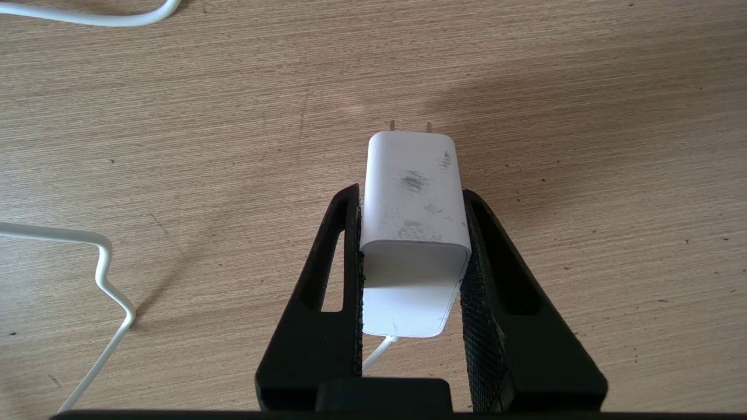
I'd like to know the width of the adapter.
approx. 3 centimetres

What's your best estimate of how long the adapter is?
approx. 7 centimetres

